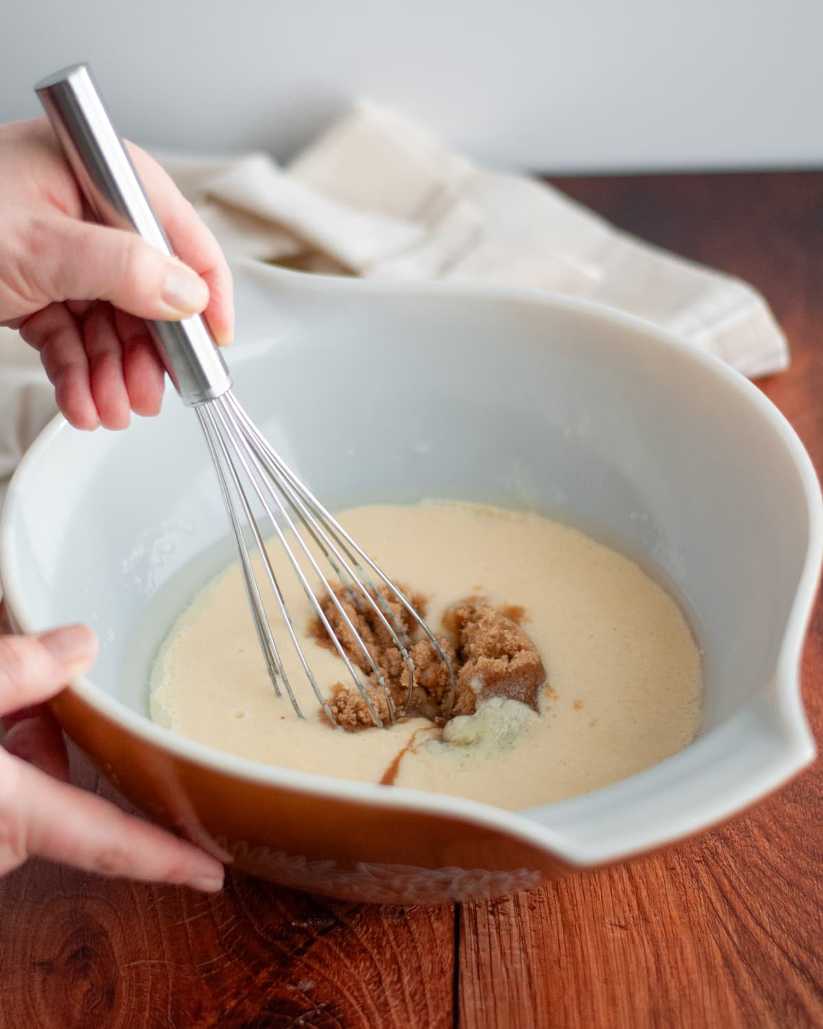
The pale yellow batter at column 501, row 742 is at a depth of 0.506 metres.
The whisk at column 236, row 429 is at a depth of 0.514 metres.
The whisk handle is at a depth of 0.475 metres.
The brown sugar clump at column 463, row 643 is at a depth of 0.558 metres.
